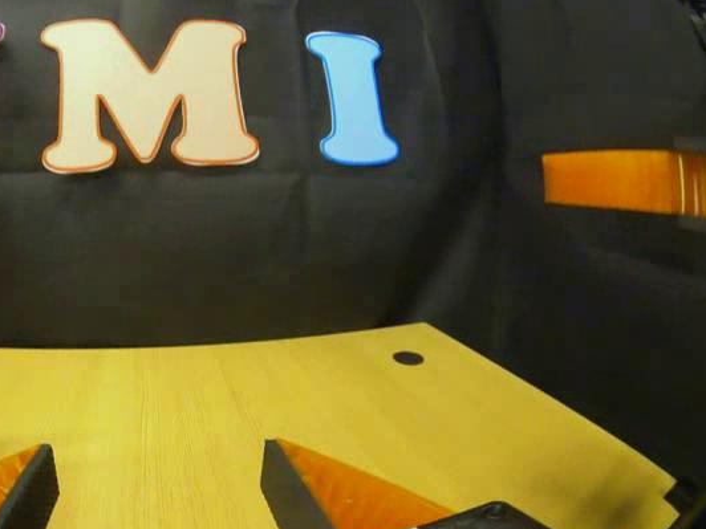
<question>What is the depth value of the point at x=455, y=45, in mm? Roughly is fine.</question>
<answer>747 mm.</answer>
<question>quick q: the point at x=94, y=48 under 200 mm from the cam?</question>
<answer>No.</answer>
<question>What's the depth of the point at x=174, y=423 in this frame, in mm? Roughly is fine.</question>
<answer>418 mm.</answer>
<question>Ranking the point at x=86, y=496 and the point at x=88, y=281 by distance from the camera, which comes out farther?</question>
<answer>The point at x=88, y=281.</answer>
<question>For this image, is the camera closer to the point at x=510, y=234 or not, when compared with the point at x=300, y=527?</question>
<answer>No.</answer>
